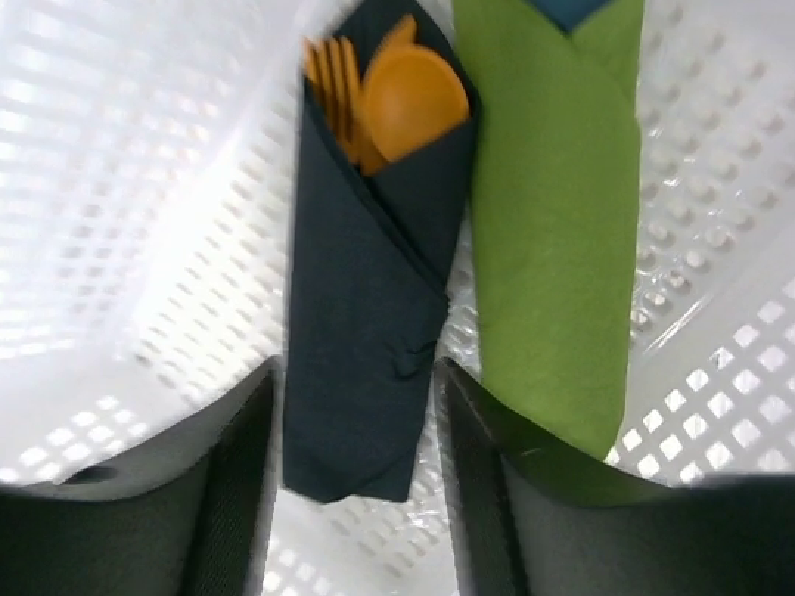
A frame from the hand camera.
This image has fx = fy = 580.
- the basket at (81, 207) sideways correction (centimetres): left by 11.7
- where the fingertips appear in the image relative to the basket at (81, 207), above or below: below
